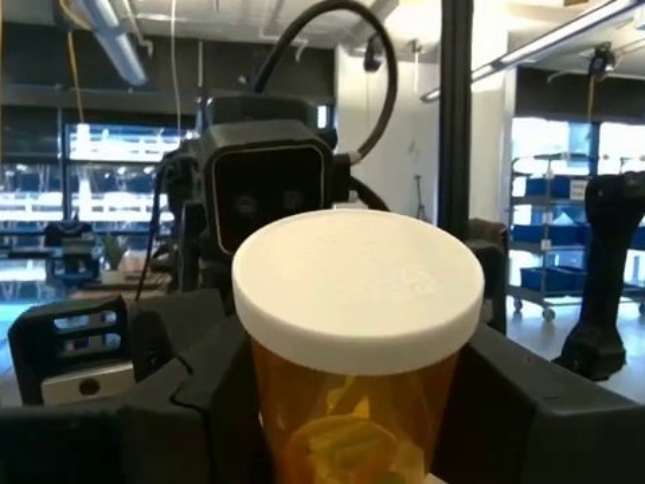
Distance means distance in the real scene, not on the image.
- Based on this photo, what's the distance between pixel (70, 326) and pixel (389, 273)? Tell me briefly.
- About 0.11 m.
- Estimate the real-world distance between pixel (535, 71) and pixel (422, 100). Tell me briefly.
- I get 1.23 m.
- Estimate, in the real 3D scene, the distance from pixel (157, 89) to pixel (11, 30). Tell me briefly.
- roughly 1.24 m
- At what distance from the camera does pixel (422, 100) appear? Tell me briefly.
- Estimated at 4.57 m.
